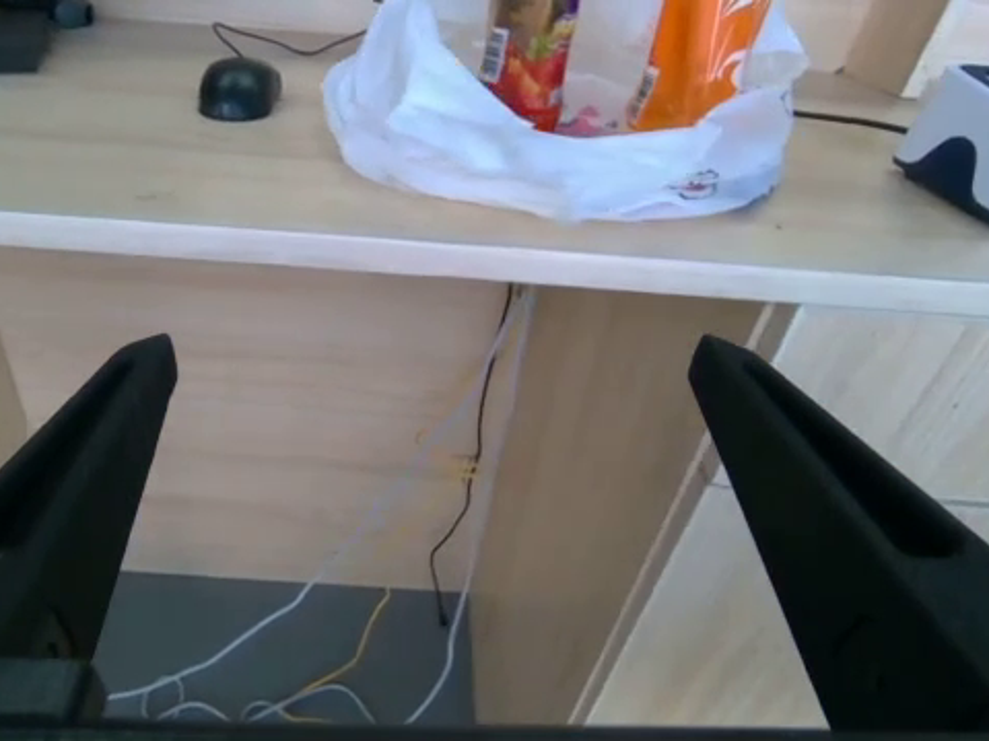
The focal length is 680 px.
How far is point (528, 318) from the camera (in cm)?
87.7
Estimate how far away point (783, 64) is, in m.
0.477
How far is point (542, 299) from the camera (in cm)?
82.6
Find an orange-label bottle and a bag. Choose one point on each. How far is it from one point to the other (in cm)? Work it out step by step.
Orange-label bottle: pixel (658, 110), depth ≈ 43.7 cm
Bag: pixel (433, 136), depth ≈ 30.5 cm
Offset across the image ≈ 16.6 cm
Depth offset = 43.7 − 30.5 = 13.2 cm
Distance = √(offset across the image² + depth offset²) = √(16.6² + 13.2²) = 21.2 cm
